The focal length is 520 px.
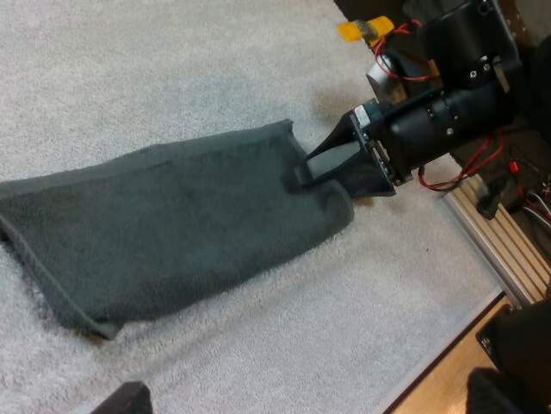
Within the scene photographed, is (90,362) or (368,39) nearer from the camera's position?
(90,362)

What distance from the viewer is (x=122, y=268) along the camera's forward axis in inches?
13.72

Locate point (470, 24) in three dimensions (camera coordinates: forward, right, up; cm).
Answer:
(36.8, 12.8, 13.3)

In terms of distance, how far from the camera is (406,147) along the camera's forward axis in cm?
39.3

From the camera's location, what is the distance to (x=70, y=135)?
14.87 inches

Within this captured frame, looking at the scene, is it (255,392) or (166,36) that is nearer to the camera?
(255,392)

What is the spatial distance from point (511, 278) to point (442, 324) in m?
0.115

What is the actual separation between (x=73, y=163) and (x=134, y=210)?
0.177ft

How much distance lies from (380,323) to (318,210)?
0.110 meters

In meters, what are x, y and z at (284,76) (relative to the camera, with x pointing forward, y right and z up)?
(0.529, -0.002, 0.140)

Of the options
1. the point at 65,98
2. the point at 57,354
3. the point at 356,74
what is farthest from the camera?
the point at 356,74

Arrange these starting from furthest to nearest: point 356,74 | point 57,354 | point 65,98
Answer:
point 356,74 > point 65,98 > point 57,354

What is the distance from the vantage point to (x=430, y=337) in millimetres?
469

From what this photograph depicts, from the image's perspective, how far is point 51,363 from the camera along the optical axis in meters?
0.312

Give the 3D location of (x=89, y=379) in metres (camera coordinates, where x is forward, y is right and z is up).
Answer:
(0.318, -0.119, -0.099)

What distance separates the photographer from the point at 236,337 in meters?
0.376

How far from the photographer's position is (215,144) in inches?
17.05

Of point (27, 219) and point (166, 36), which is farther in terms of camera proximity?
point (166, 36)

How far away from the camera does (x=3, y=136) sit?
1.160 ft

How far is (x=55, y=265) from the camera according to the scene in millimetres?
329

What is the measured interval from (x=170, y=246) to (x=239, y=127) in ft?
0.463

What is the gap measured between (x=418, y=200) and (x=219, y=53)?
0.250 m

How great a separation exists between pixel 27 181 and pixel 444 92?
0.969 feet
